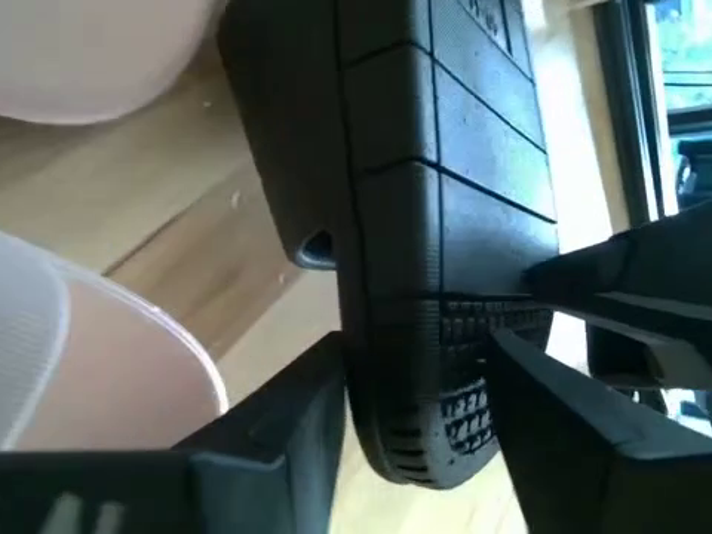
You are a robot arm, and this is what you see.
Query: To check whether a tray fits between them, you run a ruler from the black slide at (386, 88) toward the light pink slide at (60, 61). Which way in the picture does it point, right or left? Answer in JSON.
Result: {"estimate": "left"}
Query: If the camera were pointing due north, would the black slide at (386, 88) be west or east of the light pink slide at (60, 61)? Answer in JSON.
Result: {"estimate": "east"}
